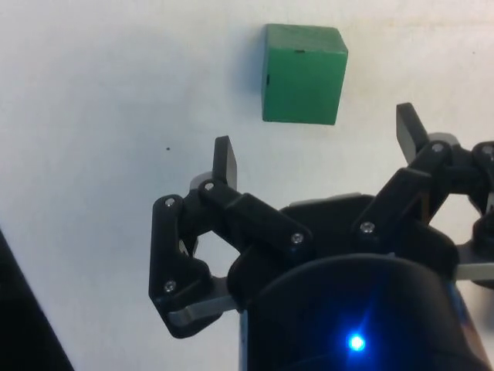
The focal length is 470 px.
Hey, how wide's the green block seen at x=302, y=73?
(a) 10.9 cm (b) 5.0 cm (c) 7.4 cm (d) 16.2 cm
b
